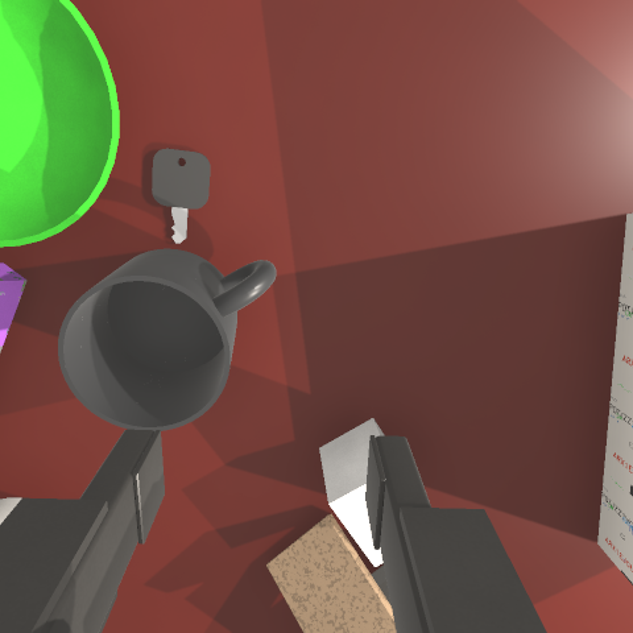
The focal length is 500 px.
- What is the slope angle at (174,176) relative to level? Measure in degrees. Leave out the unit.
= 0
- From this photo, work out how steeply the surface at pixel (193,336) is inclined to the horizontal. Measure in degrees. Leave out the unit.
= 0
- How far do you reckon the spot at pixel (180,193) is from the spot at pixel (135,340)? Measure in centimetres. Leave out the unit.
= 8.3
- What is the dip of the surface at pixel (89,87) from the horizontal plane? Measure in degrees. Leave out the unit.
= 38
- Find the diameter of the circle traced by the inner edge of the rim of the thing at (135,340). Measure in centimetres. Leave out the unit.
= 6.7
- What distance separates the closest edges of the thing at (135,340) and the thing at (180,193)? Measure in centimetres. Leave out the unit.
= 0.3
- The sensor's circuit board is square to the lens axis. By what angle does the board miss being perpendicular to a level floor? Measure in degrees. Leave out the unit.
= 71
